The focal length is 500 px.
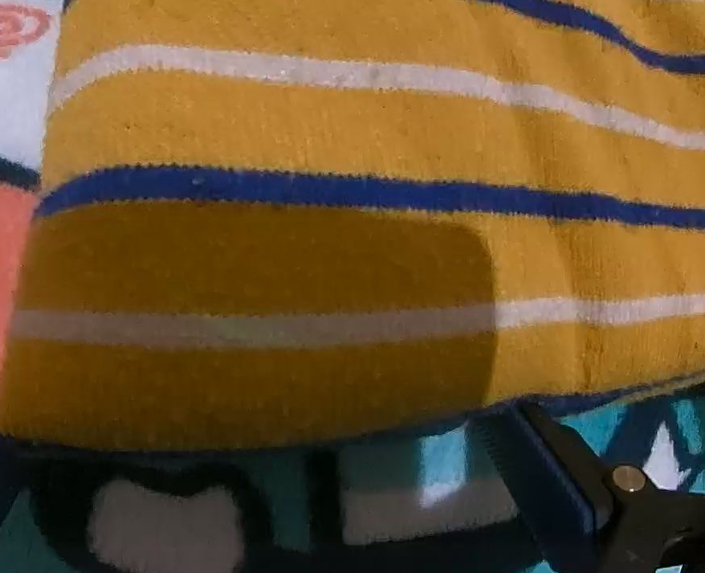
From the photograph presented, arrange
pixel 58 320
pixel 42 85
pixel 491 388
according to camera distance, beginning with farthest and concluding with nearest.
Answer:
pixel 42 85 > pixel 491 388 > pixel 58 320

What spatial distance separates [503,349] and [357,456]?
0.05 m

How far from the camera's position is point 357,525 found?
0.11m

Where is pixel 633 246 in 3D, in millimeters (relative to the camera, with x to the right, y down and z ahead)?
(60, -6, 93)

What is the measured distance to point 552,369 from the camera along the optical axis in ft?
0.29

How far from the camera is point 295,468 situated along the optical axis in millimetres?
112

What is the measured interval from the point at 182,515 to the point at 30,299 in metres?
0.07

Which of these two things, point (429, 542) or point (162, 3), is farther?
point (429, 542)

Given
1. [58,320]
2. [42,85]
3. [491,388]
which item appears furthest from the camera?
[42,85]

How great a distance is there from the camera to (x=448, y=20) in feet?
0.26

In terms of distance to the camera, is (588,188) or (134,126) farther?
(588,188)

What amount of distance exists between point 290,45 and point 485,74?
0.04 meters

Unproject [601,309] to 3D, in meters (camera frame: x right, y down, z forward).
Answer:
(0.051, 0.006, 0.091)

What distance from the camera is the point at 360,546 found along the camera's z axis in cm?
11.4

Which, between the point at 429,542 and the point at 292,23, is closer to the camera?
the point at 292,23

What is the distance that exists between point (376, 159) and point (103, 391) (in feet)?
0.18

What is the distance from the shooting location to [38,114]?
0.11 meters

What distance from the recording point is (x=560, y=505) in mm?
76

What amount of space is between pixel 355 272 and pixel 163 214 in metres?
0.03

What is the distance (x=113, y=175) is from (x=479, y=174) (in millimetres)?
59

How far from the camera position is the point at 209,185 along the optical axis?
2.66 inches

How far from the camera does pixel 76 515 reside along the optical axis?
9.9 cm

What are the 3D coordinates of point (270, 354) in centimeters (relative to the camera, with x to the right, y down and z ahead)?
(-1.1, 1.0, 7.0)
